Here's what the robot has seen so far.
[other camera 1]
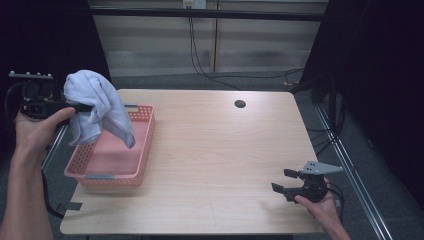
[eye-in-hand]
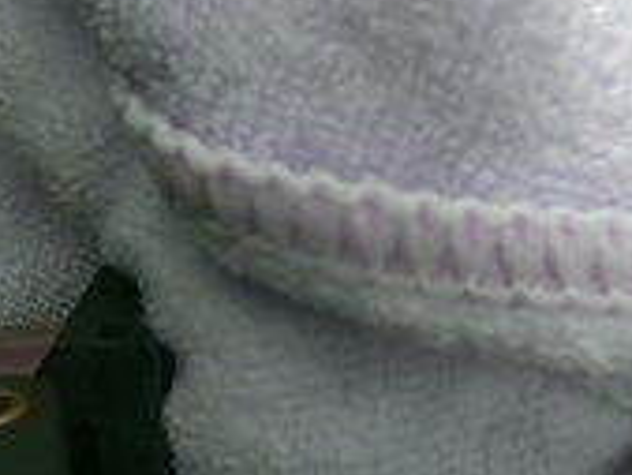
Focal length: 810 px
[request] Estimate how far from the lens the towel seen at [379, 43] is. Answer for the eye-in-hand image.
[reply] 6.1 cm
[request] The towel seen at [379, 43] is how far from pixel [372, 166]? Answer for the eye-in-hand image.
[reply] 1.0 cm
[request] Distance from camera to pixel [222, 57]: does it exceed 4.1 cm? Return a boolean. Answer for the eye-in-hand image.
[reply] True
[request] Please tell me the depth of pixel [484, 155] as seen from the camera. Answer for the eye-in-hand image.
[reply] 6.3 cm
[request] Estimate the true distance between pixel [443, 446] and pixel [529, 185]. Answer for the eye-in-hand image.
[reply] 2.5 cm
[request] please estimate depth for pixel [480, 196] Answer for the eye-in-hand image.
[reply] 6.3 cm
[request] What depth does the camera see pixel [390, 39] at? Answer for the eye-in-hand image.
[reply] 6.1 cm
